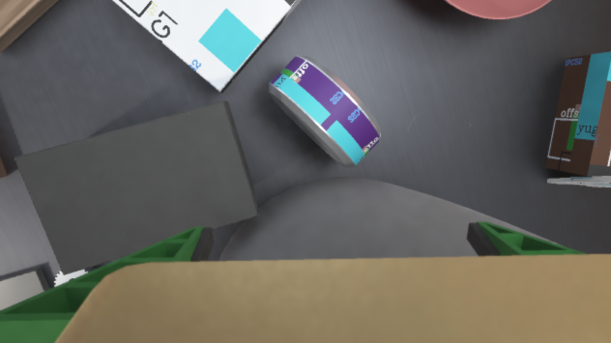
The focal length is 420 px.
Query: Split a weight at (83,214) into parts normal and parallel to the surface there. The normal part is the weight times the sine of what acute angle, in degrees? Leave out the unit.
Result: 90
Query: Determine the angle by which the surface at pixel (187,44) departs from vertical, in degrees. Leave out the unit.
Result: 90
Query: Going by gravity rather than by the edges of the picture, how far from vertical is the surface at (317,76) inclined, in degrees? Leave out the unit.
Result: 54
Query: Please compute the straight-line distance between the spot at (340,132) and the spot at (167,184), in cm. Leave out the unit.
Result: 10.9
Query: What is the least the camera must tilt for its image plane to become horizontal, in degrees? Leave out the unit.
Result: 12
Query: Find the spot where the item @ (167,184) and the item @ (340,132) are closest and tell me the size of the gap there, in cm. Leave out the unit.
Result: 3.0
